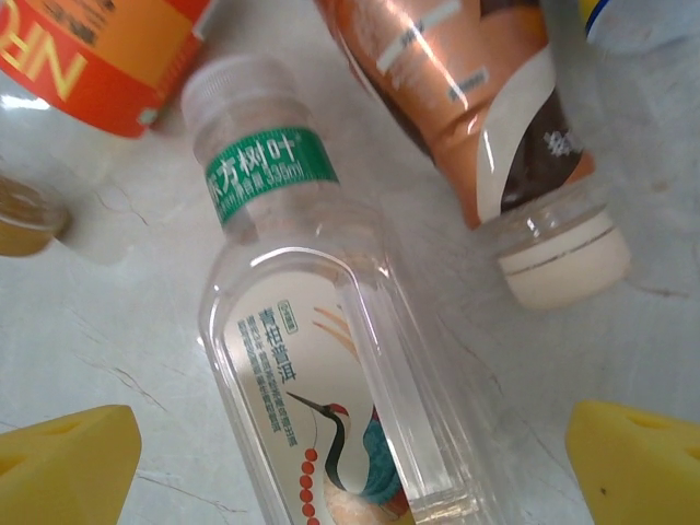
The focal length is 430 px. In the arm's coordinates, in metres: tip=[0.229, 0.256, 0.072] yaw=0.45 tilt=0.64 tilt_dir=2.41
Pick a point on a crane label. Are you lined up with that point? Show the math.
Crane label: at (329, 373)
Going straight down, the gripper lands at: (357, 420)
Gap right in the image ≈ -0.006 m
Gap up in the image ≈ 0.011 m
Image right, in the arm's axes = (cos(yaw), sin(yaw)) = (cos(0.45), sin(0.45)) = (0.900, 0.435)
Image up, in the arm's axes = (-sin(yaw), cos(yaw)) = (-0.435, 0.900)
Move = gap right · image right + gap up · image up = -0.006 · (0.900, 0.435) + 0.011 · (-0.435, 0.900) = (-0.010, 0.007) m
Goal = tip + move = (0.229, 0.256) + (-0.010, 0.007) = (0.219, 0.263) m
Length of the move = √((-0.010)² + 0.007²) = 0.012 m
Lined up (within 0.02 m)? 0.012 < 0.02, so yes
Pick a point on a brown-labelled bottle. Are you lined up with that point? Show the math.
Brown-labelled bottle: at (481, 119)
Going straight down, the gripper lands at: (357, 420)
Gap right in the image ≈ 0.031 m
Gap up in the image ≈ 0.073 m
Image right, in the arm's axes = (cos(yaw), sin(yaw)) = (cos(0.45), sin(0.45)) = (0.900, 0.435)
Image up, in the arm's axes = (-sin(yaw), cos(yaw)) = (-0.435, 0.900)
Move = gap right · image right + gap up · image up = 0.031 · (0.900, 0.435) + 0.073 · (-0.435, 0.900) = (-0.004, 0.079) m
Goal = tip + move = (0.229, 0.256) + (-0.004, 0.079) = (0.225, 0.335) m
Length of the move = √((-0.004)² + 0.079²) = 0.079 m
Lined up (within 0.02 m)? 0.079 ≥ 0.02, so no
